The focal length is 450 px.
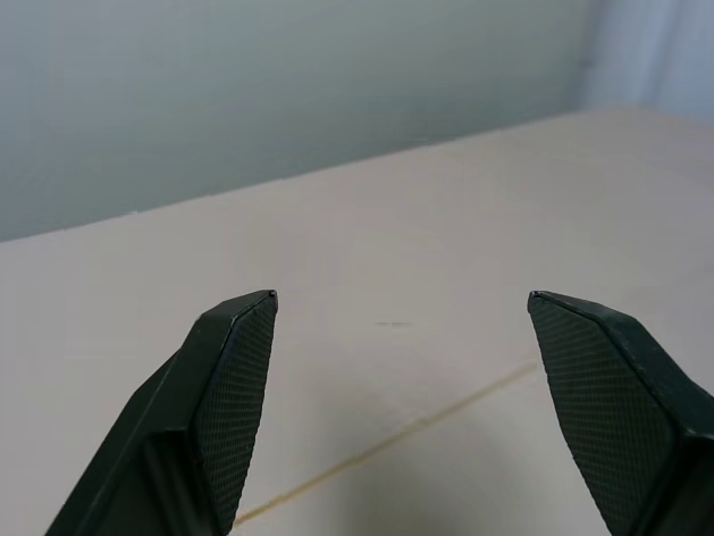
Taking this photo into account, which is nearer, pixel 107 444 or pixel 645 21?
pixel 107 444

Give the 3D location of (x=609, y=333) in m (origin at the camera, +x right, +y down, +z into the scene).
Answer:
(0.042, 0.011, 0.073)

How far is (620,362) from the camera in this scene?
0.07m

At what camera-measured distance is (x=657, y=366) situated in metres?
0.07

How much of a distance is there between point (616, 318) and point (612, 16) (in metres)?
1.10

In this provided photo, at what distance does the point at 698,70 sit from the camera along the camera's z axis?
32.56 inches

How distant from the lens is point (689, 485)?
59 mm

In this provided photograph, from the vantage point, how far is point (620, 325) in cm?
7.4

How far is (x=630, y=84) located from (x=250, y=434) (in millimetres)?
1109

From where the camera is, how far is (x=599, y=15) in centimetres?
91.8

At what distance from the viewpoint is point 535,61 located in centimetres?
89.8

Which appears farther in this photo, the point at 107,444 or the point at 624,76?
the point at 624,76

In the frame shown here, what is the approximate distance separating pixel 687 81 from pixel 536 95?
0.885 feet

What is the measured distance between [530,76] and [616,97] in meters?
0.21

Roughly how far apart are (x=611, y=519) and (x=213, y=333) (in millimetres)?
71

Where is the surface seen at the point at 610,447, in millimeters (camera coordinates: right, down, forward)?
(41, 29, 71)

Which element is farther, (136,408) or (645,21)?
(645,21)

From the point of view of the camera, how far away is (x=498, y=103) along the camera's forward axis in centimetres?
90.6

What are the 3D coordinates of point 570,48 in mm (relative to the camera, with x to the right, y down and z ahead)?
(446, -460, 923)

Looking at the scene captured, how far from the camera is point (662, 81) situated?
875 millimetres

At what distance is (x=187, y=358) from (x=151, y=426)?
1.2 cm
